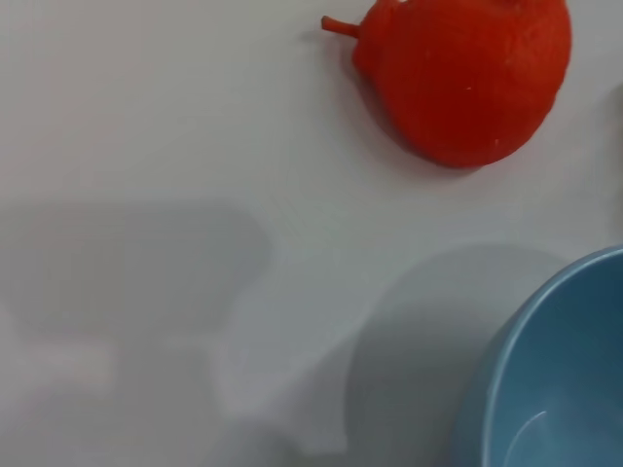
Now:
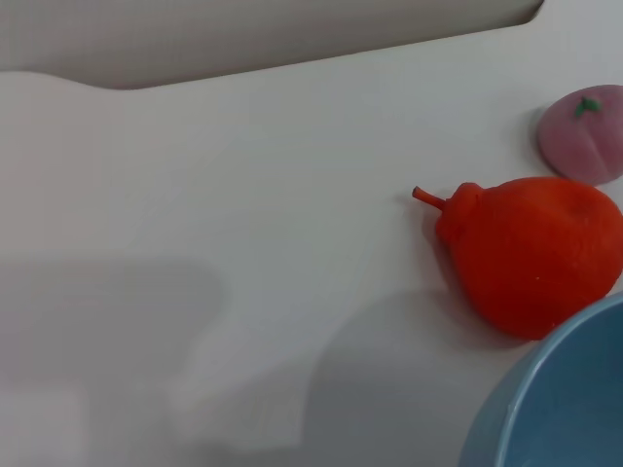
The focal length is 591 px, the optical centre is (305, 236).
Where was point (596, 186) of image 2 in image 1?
out of view
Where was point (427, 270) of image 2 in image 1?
[353, 113]
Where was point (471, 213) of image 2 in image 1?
[387, 31]
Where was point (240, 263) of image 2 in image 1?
[127, 145]
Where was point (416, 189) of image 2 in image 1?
[324, 18]
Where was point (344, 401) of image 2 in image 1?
[274, 274]
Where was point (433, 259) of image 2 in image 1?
[358, 98]
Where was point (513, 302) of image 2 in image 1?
[447, 124]
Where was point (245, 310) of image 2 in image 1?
[142, 198]
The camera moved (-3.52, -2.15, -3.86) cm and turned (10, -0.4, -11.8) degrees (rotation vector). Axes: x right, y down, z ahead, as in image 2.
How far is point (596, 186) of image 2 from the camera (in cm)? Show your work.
In image 1: out of view, so can't triangulate
Depth by eye ≈ 37.7 cm
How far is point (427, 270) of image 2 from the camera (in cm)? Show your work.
In image 1: (353, 113)
Lens distortion: small
Corrected for the turn = (353, 113) rotated by (-10, 0.4, 11.8) degrees = (369, 230)
Disparity in x = 369 − 427 = -58 px
Pixels from centre = 369 − 305 = 64 px
Depth = (focal length × move right − pixels from centre × move ahead) ÷ disparity = (591 × (-3.52) − 64 × (-3.86)) ÷ (-58) = (-2080.32 − (-247.04)) ÷ (-58) = -1833.28 ÷ (-58) = 31.6 cm
